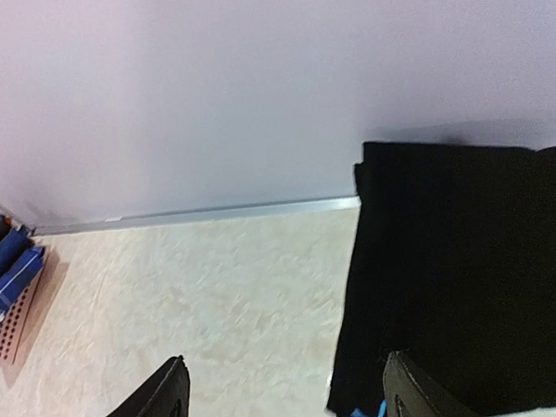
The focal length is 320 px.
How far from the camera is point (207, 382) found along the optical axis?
1.018 ft

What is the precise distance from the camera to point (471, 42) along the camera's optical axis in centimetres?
19.7

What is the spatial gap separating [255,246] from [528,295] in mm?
303

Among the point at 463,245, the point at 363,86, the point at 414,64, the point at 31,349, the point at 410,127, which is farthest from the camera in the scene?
the point at 31,349

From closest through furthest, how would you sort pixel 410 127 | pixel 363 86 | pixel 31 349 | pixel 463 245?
pixel 463 245
pixel 363 86
pixel 410 127
pixel 31 349

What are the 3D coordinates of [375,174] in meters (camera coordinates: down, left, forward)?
(-0.029, -0.084, 0.262)

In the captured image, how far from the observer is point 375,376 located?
0.591 ft

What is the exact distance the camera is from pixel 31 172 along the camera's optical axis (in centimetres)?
45.5

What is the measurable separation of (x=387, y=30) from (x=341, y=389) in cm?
26.3

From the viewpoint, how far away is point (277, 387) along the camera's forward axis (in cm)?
28.4

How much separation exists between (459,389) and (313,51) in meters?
0.273

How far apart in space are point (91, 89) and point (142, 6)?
0.128m

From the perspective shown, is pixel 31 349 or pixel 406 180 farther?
pixel 31 349

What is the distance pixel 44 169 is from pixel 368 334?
0.540 m

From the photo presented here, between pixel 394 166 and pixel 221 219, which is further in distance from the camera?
pixel 221 219

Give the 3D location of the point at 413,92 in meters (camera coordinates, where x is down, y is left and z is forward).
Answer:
(-0.104, -0.121, 0.251)

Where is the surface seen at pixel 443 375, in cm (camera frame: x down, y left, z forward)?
(10.8, -10.7, 16.5)

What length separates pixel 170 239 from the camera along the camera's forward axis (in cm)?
45.2

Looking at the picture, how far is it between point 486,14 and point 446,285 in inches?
8.18

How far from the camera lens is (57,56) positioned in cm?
25.3

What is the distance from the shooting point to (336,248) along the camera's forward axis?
350 mm

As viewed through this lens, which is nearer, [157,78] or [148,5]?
[148,5]

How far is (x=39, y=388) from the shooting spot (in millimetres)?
378
